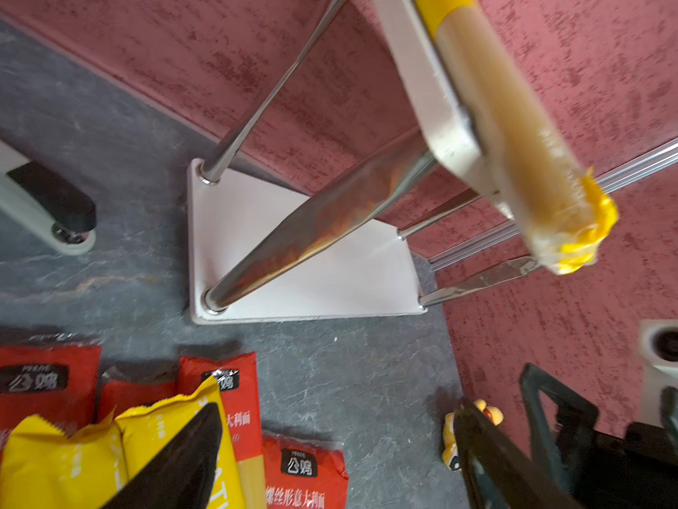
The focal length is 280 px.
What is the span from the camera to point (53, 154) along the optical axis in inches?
12.38

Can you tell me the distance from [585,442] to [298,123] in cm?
51.4

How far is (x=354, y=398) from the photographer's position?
0.49 meters

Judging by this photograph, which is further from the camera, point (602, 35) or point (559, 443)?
point (602, 35)

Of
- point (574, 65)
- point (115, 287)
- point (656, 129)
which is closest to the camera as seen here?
point (115, 287)

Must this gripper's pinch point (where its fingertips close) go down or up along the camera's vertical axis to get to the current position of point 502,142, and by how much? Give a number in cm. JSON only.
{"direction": "up", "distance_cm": 9.6}

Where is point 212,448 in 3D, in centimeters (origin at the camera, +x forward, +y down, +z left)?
(8.8, 5.6, 3.9)

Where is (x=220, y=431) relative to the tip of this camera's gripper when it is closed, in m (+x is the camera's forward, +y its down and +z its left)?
(0.001, 0.005, 0.038)

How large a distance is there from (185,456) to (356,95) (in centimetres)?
49.2

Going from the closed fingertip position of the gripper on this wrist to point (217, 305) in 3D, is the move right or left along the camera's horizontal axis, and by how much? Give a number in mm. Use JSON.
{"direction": "left", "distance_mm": 125}

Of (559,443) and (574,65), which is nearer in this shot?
(559,443)

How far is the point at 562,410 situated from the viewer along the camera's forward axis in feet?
0.65

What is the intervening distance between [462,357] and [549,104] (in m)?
0.63

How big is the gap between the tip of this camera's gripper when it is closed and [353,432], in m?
0.42

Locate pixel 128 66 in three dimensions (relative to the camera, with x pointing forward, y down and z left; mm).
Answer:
(410, -254, 305)

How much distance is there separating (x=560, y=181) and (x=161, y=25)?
1.585 feet

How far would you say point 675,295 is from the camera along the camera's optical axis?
1.880 ft

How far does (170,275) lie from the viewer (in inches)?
13.91

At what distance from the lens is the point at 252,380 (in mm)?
337

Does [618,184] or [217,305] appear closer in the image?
[217,305]

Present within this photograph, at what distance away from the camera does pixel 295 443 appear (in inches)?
14.14

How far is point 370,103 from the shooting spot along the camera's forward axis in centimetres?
47.8

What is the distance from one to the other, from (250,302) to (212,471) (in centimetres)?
26.3

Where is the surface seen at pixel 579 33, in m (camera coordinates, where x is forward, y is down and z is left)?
(0.409, -0.296, -0.345)

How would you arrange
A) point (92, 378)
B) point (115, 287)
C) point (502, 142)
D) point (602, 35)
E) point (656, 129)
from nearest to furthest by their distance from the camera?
point (502, 142) < point (92, 378) < point (115, 287) < point (602, 35) < point (656, 129)

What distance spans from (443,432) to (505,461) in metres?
0.67

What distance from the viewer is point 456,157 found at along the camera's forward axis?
133 millimetres
